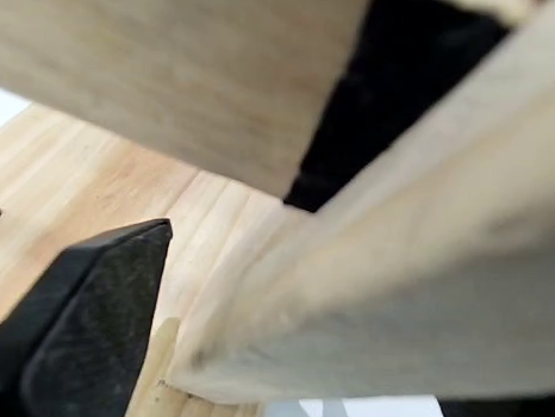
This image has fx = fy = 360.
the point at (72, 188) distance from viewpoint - 7.3 inches
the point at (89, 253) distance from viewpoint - 2.6 inches
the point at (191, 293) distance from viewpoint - 6.2 inches
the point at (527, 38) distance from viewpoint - 1.5 inches
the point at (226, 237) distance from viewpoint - 7.2 inches
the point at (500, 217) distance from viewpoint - 1.3 inches
